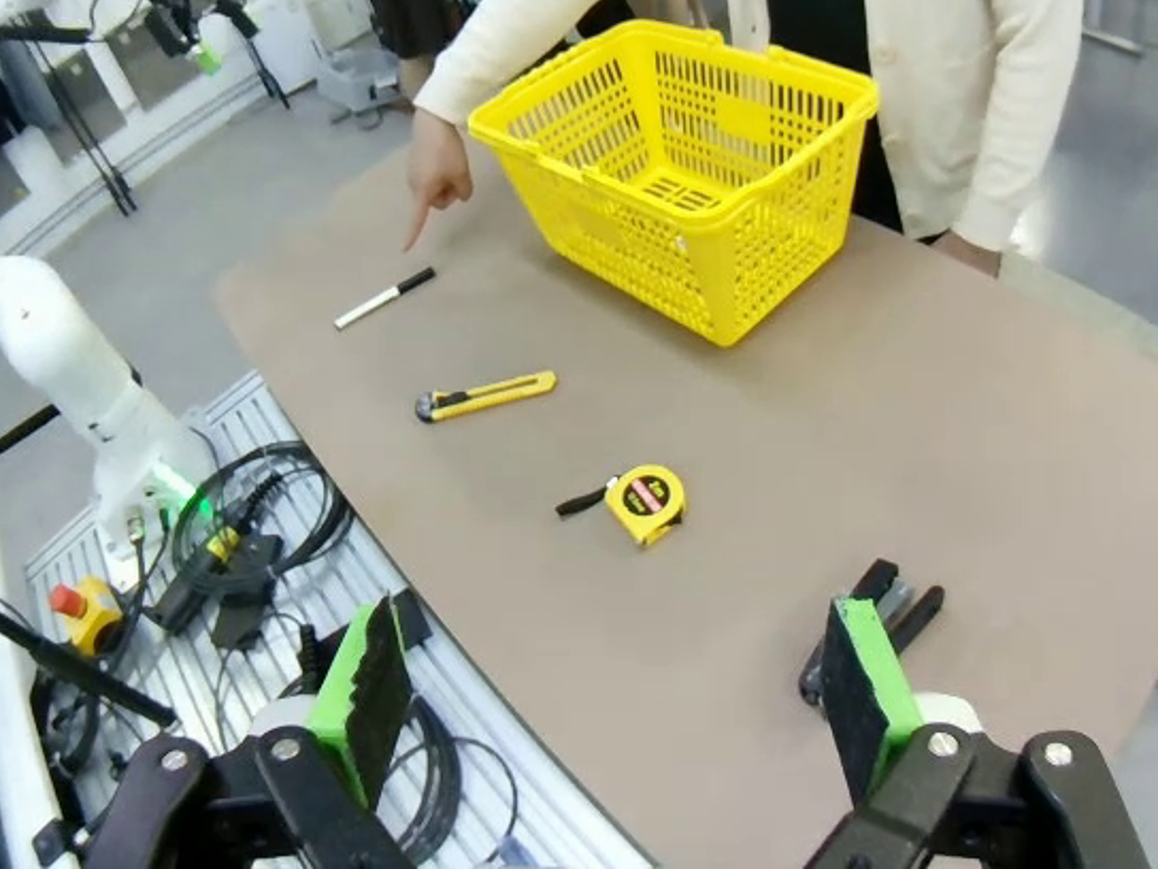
the tape measure at 643,497 compared to the basket, nearer	the tape measure
the basket measured width	39 cm
distance the tape measure at 643,497 to the basket at 682,165	46 cm
